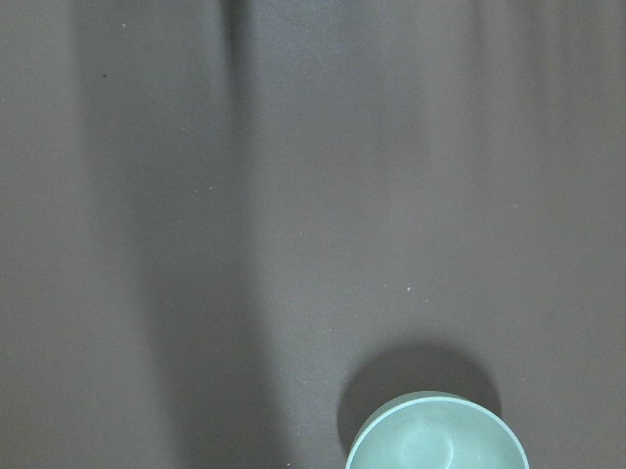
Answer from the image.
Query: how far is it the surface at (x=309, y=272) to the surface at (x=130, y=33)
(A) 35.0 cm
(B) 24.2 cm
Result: B
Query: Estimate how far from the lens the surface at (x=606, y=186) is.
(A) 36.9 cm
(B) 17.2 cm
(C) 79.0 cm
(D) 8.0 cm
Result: A
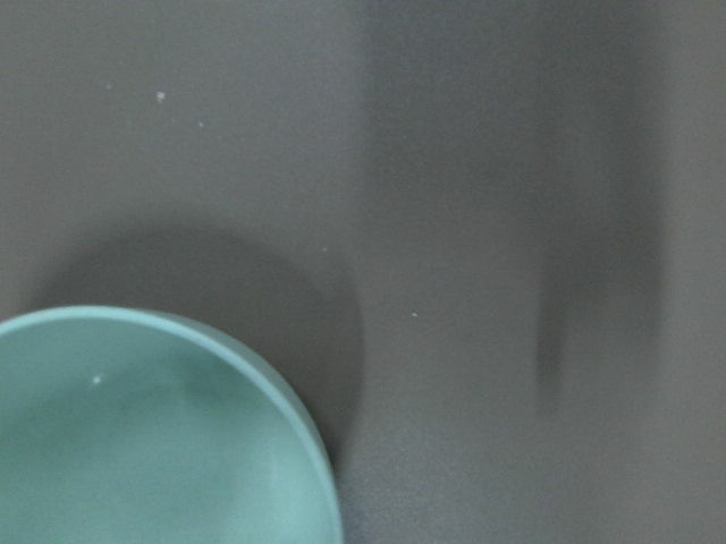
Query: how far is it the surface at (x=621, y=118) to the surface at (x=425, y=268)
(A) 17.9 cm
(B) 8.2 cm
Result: B
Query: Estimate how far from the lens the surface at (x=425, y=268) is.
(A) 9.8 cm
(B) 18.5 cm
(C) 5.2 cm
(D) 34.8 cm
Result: B
